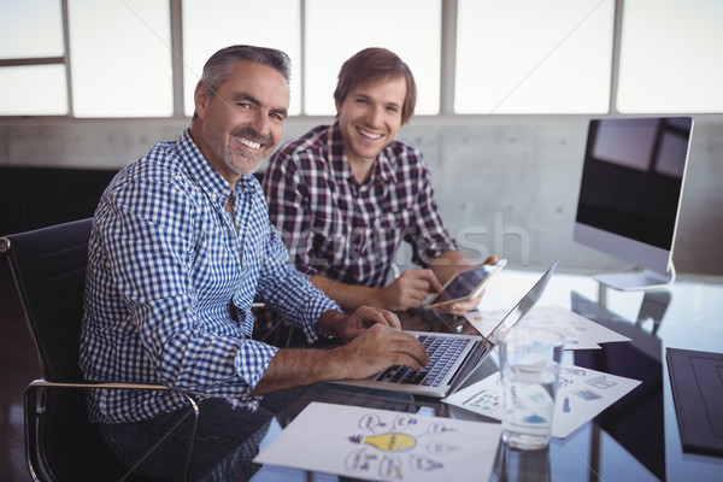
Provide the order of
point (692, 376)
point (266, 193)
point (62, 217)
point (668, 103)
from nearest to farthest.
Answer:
point (692, 376) < point (266, 193) < point (668, 103) < point (62, 217)

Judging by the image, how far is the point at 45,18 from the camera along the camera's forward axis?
5094 mm

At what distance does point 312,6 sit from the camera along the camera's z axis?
4.45 m

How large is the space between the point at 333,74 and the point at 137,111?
5.57ft

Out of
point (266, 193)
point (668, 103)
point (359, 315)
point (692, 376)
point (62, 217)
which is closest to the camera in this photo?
point (692, 376)

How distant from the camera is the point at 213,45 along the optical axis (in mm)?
4695

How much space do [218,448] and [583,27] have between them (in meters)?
3.84

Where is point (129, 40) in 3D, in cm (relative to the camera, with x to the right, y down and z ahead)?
(-192, -166, 499)

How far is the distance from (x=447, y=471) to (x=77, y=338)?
0.86 meters

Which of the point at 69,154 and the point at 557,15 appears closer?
the point at 557,15

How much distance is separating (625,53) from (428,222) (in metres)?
2.56

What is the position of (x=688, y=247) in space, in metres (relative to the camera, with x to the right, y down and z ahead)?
(2.16, 0.04, 3.97)

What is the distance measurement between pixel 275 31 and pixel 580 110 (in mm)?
2288

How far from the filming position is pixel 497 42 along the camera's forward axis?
420cm

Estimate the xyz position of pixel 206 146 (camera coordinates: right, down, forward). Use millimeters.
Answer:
(-357, -218, 1391)

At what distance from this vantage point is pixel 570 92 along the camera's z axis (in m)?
4.14

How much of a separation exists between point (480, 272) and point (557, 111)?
2.94 meters

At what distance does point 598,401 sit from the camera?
0.94 m

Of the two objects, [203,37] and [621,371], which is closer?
[621,371]

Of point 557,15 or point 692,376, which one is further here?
point 557,15

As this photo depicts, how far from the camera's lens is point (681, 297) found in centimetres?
174

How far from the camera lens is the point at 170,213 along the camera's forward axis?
44.5 inches

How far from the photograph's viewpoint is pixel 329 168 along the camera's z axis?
202 cm
